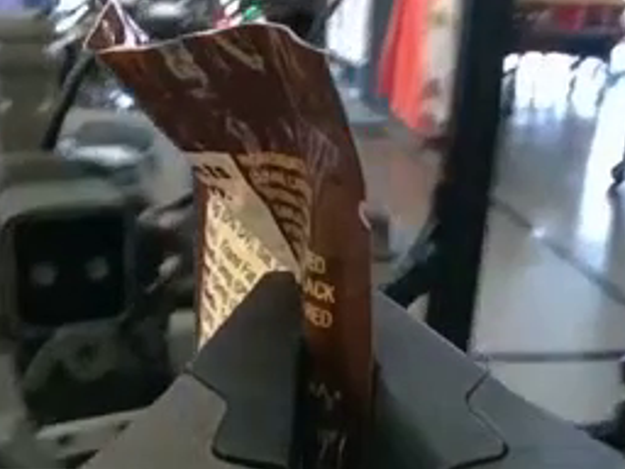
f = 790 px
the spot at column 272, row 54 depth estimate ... 3.7 in
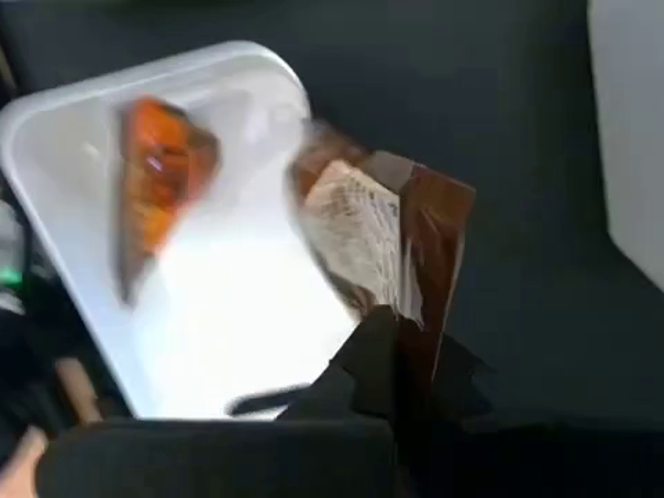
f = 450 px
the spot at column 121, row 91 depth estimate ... 9.0 in
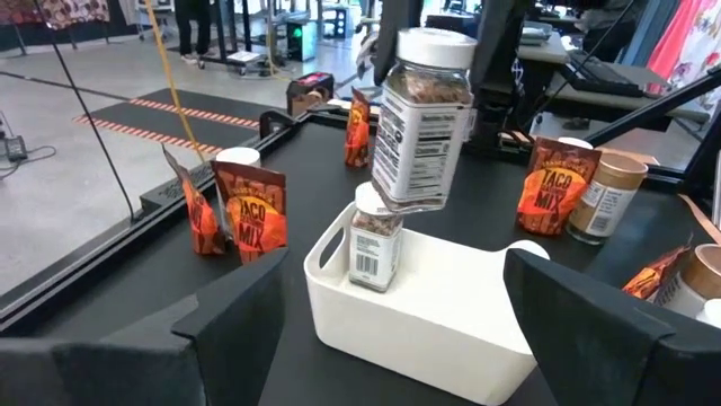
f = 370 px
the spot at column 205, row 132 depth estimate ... 111.3 in
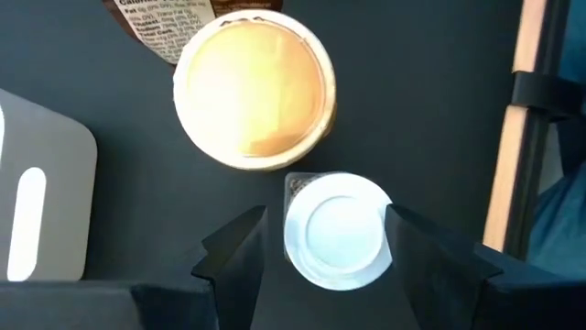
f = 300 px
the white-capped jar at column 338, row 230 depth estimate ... 4.4 in
